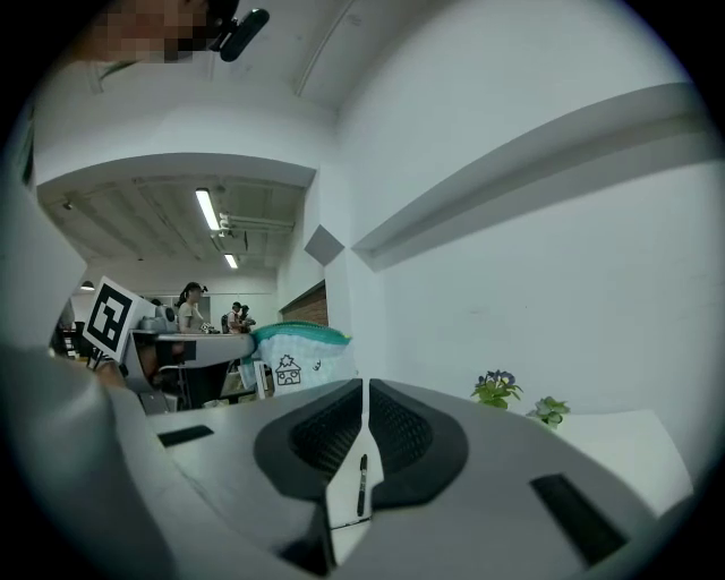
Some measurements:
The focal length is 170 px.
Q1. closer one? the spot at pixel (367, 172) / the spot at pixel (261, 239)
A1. The spot at pixel (367, 172).

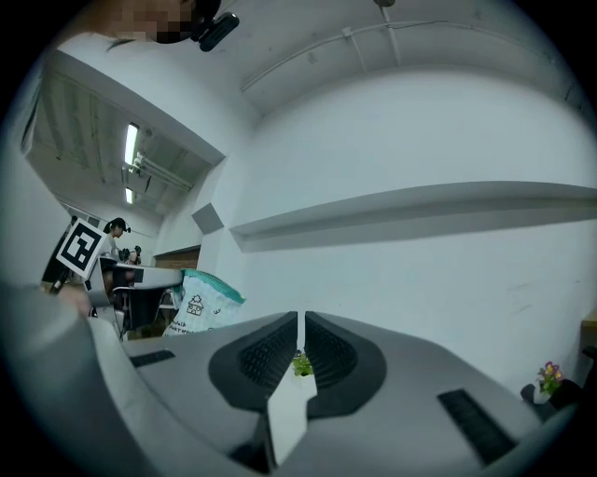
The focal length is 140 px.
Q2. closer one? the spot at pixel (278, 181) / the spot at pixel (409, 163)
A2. The spot at pixel (409, 163).

